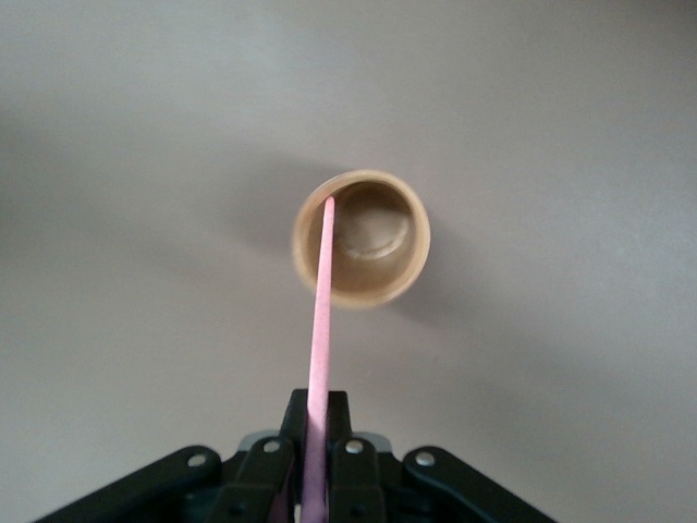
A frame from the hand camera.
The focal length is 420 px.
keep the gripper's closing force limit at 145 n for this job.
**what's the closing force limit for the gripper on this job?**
the closing force limit is 145 n.

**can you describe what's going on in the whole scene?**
a black robot gripper at the bottom of the view is holding a long, thin pink stick. the far end of the stick reaches over a tan, open-topped cup on a plain grey surface. nothing else is on the surface in view.

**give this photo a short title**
gripper with a stick over a cup

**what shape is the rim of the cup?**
round, like a circle

**Tell me the distance from the viewpoint to the chopstick at x=322, y=315.**
Around 17.8cm.

